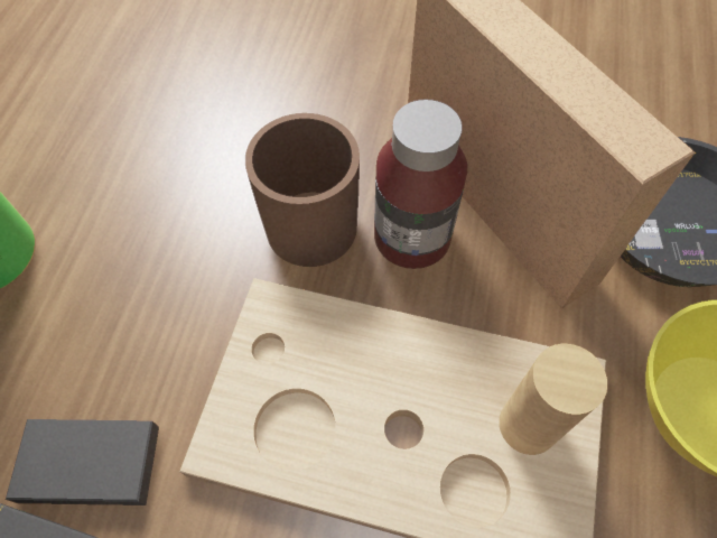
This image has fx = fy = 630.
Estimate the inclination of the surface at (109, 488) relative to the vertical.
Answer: 90 degrees
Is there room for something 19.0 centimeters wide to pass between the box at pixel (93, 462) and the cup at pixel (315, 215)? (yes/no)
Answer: No
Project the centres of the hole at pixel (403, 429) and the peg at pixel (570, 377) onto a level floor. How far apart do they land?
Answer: 5.8 centimeters
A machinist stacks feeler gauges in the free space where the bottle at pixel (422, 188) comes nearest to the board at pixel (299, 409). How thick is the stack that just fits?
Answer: 3.2 centimeters
